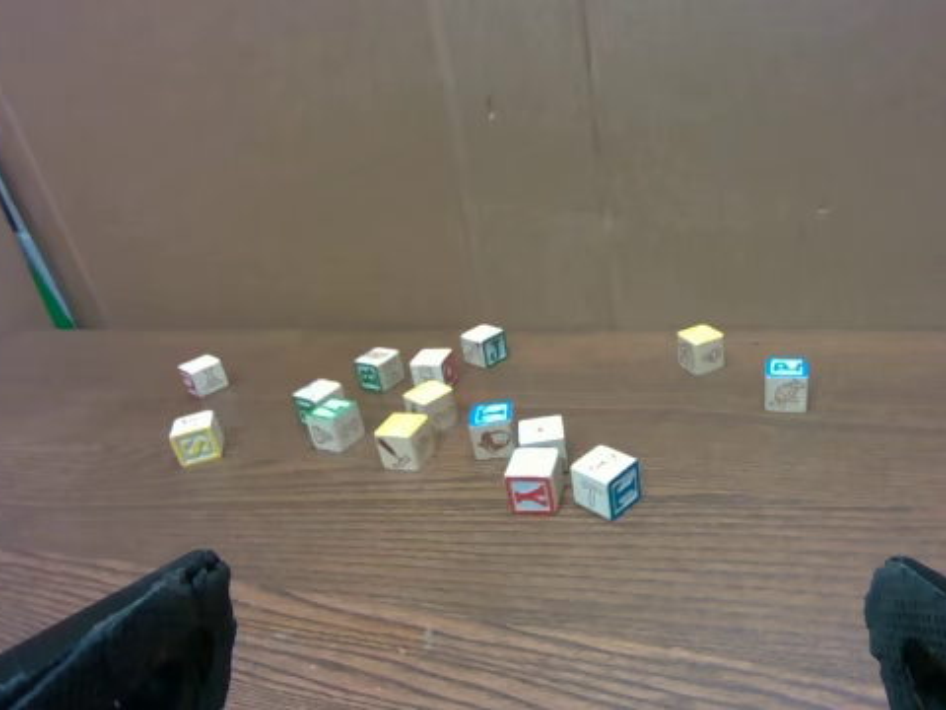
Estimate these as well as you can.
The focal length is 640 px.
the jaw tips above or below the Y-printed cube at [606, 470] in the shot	Below
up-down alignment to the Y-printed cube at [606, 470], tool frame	Down 15.3 centimeters
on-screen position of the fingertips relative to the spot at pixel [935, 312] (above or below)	Below
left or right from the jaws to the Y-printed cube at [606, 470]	Right
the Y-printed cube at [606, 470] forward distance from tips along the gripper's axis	24.9 centimeters
